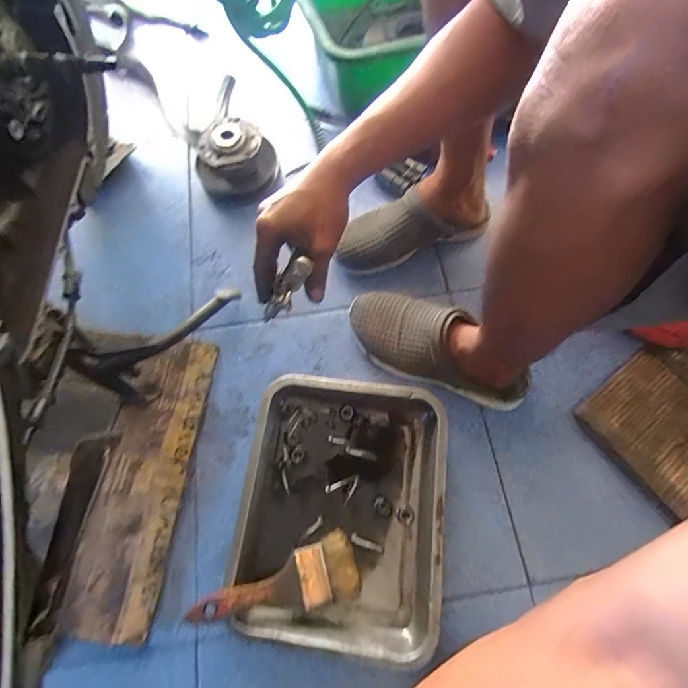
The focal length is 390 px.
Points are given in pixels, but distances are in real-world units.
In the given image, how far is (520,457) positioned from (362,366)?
24.9cm

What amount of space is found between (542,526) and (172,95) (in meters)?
0.97

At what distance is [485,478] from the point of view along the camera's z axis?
529mm

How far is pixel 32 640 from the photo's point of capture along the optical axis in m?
0.26

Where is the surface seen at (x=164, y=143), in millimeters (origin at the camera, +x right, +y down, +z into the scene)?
(-336, -375, 735)

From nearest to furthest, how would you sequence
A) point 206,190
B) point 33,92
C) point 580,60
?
point 580,60
point 33,92
point 206,190

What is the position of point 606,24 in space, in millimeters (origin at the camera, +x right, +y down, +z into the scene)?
(98, -119, 146)

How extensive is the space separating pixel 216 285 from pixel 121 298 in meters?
0.15

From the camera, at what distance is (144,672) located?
453 mm

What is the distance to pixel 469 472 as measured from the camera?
1.743 ft

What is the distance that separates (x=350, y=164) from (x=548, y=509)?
1.585 feet

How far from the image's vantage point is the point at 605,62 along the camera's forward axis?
149mm

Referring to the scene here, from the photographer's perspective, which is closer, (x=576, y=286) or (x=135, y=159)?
(x=576, y=286)

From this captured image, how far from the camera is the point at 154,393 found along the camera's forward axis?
56.3cm

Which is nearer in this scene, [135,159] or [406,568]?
[406,568]

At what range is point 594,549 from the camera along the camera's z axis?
18.94 inches

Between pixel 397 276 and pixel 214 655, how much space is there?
563 mm

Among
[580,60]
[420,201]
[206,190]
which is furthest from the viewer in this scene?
[206,190]

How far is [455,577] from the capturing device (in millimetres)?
488

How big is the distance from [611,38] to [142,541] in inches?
23.82

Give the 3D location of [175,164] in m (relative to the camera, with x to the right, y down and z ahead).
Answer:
(-0.315, -0.334, 0.732)

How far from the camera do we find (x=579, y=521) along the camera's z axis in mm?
500
